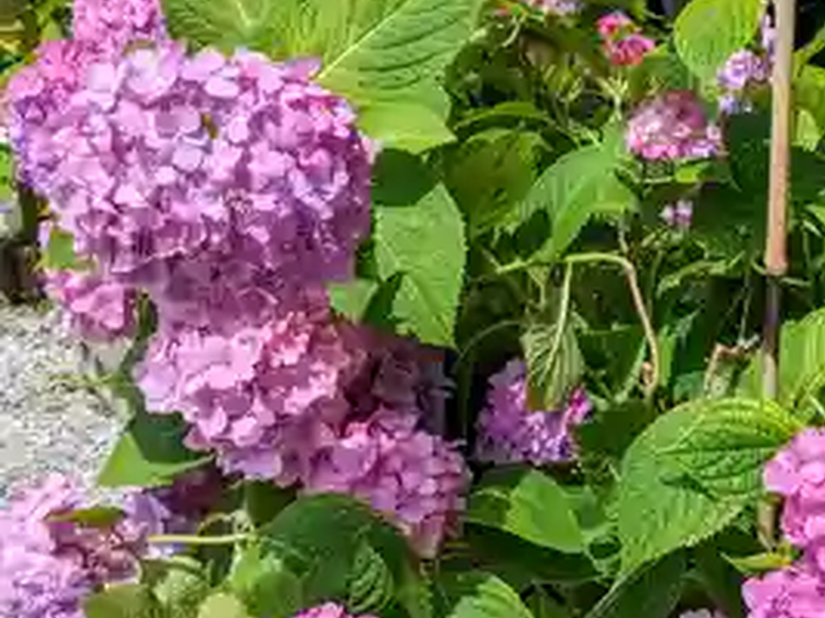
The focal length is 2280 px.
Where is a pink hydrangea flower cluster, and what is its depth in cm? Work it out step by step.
Pixel: (208, 174)
Opposite edges: (57, 152), (369, 199)
Apparent size = √((369 − 57)² + (199 − 152)²) = 316 px
Real size ≈ 16.8 cm
Depth = focal length × real size ÷ apparent size = 2280 × 16.8 ÷ 316 = 121.2 cm
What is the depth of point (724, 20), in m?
1.435
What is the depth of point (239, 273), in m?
1.247
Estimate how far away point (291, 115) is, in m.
1.212
